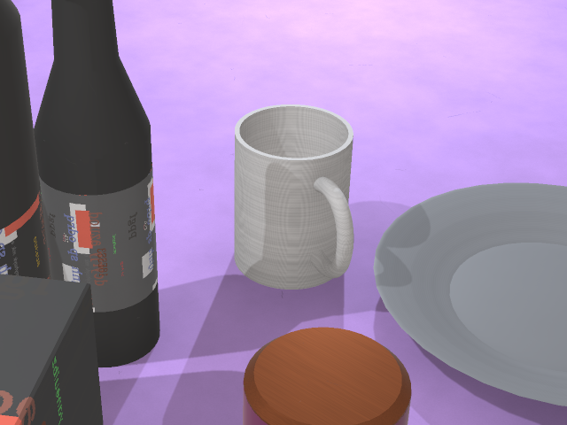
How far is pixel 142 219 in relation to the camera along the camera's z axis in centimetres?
54.5

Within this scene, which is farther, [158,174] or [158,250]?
[158,174]

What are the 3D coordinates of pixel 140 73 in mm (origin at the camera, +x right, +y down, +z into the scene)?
(-127, -123, 912)

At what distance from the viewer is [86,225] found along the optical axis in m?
0.530

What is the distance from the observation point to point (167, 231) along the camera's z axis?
701 mm

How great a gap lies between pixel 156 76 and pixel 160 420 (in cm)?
43.1

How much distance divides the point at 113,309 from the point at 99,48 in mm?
148

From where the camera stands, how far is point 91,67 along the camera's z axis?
0.498m

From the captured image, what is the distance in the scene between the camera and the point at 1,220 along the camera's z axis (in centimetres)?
41.9

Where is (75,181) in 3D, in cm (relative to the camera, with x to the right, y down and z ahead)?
(-10.5, -1.6, 51.6)

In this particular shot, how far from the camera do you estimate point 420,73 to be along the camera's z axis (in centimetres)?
93.0

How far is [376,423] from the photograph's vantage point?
381mm

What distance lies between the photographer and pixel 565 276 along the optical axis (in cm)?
66.2

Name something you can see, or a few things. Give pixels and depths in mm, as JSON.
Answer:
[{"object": "mug", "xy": [292, 196], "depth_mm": 612}]

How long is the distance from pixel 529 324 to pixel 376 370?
0.244 meters

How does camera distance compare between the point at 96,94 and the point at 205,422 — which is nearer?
the point at 96,94

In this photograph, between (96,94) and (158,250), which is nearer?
(96,94)

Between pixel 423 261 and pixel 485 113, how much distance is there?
0.248 m
